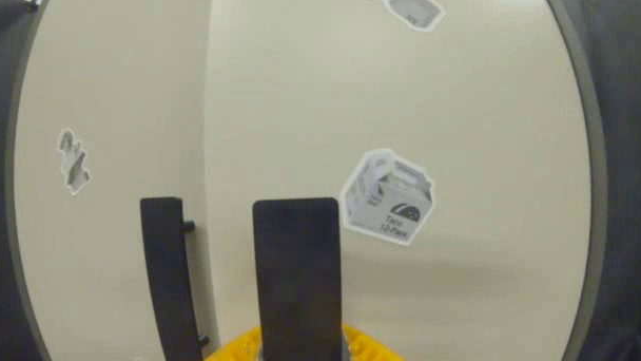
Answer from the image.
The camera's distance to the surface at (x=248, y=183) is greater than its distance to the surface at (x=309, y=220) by 51 mm.
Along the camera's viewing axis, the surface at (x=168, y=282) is 139 mm out.
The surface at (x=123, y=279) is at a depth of 174 mm.
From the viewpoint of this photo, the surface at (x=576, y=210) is 145 mm away.
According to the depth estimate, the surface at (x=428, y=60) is 153 mm from the camera.
